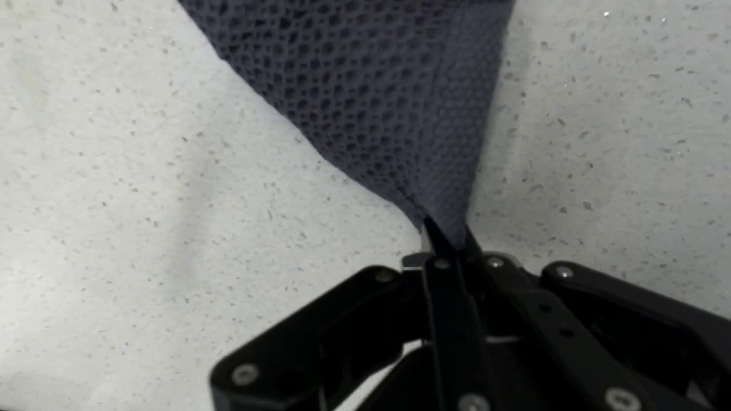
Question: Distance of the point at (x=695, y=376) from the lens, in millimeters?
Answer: 92 mm

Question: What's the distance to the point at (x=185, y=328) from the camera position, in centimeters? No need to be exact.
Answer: 24 cm

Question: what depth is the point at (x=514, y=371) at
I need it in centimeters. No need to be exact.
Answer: 9 cm

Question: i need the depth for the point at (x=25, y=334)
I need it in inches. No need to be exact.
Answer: 10 in

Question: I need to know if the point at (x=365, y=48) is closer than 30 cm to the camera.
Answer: Yep

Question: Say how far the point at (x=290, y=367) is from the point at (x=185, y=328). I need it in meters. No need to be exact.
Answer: 0.19 m

